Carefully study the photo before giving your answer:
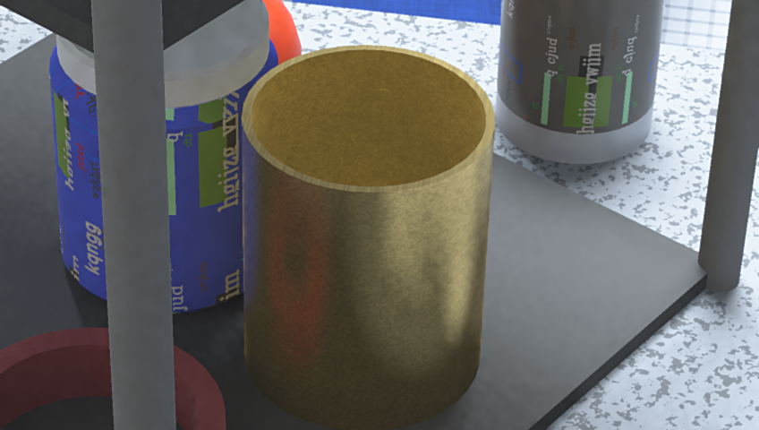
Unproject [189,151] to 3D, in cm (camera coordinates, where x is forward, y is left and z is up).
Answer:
(87.8, 6.6, 2.2)

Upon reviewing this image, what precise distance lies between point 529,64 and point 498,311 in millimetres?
118

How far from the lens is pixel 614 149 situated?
1021 mm

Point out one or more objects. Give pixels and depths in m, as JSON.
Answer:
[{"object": "mug", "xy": [365, 259], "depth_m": 0.834}]

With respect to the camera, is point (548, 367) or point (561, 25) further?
point (561, 25)

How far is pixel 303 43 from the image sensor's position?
3.562ft

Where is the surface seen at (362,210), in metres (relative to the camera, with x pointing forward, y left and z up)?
(0.821, 0.006, 0.002)

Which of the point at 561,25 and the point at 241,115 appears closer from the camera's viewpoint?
the point at 241,115

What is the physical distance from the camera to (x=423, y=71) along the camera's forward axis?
34.70 inches

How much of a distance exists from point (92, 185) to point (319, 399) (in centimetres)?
11.2

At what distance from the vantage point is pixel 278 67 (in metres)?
0.872

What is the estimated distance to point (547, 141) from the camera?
1018 millimetres

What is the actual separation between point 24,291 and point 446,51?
0.239 m

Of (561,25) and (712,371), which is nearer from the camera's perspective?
(712,371)

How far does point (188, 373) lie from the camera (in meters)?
0.867

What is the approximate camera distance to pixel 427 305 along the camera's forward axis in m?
0.853

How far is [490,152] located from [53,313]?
18.6 cm

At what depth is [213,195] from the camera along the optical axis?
89.4cm
